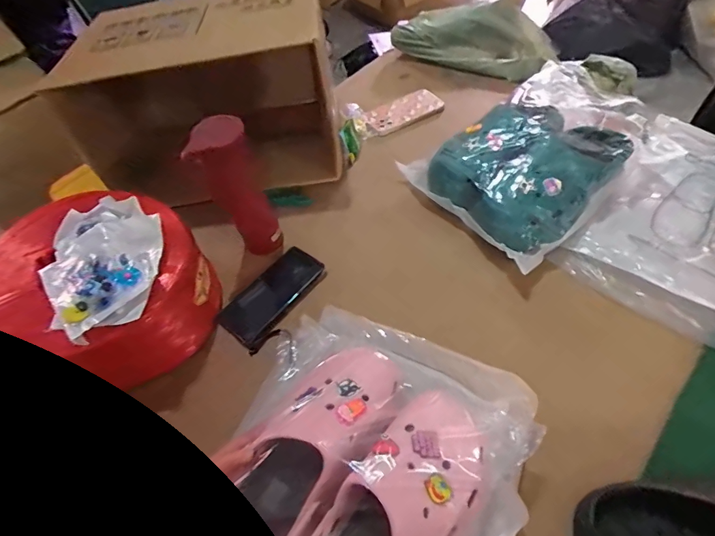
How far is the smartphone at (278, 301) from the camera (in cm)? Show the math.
Edge pixels: (233, 337), (313, 256)
Physical span across the line of sight ≈ 16.9 cm
Span in the image = √((313 − 233)² + (337 − 256)²) = 114 px
Focal length ≈ 410 px
Distance from the camera = focal length × physical span ÷ span in the image = 410 × 16.9 ÷ 114 = 60.8 cm
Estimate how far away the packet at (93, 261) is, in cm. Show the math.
Edge pixels: (88, 210), (88, 344)
Physical span across the line of sight ≈ 16.1 cm
Span in the image = 344 − 210 = 134 px
Distance from the camera = focal length × physical span ÷ span in the image = 410 × 16.1 ÷ 134 = 49.3 cm
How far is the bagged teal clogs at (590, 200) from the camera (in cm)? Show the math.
Edge pixels: (453, 215), (598, 70)
Physical span across the line of sight ≈ 32.7 cm
Span in the image = √((598 − 453)² + (215 − 70)²) = 205 px
Distance from the camera = focal length × physical span ÷ span in the image = 410 × 32.7 ÷ 205 = 65.4 cm
